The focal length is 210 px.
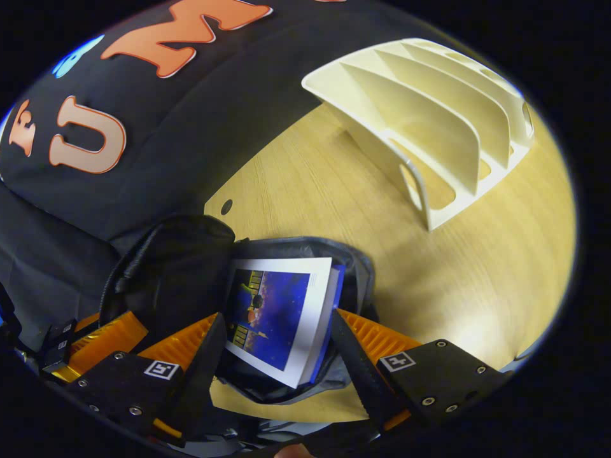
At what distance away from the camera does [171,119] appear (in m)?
0.39

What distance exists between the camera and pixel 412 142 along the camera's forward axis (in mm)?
289

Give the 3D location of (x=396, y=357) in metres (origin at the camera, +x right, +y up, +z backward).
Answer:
(0.046, -0.067, -0.071)

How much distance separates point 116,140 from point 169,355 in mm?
647

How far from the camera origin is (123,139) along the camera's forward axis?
1.143ft

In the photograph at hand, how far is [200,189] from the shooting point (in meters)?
0.66

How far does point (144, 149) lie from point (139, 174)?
116 mm

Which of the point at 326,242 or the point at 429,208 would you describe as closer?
the point at 429,208

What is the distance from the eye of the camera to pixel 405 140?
29.9cm

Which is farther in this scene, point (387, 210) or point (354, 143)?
point (354, 143)

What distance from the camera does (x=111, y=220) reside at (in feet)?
1.82

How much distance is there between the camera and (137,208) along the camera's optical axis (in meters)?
0.59

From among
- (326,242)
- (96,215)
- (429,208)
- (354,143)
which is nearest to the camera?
(429,208)

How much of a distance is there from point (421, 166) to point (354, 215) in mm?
144

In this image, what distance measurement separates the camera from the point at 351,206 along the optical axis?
33.0 centimetres

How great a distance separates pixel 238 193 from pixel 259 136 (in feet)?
0.72

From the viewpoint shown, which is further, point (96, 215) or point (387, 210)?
point (96, 215)

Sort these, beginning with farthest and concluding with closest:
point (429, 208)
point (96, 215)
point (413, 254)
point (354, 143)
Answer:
point (96, 215) > point (354, 143) > point (413, 254) > point (429, 208)

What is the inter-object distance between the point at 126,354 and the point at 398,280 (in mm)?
275

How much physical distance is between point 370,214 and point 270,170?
0.34 m

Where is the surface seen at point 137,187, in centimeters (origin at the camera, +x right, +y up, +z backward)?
(-57.0, 17.4, -51.3)

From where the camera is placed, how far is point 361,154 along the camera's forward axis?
0.36 m

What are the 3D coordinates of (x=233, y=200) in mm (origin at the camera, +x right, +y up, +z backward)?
(-219, 103, -591)
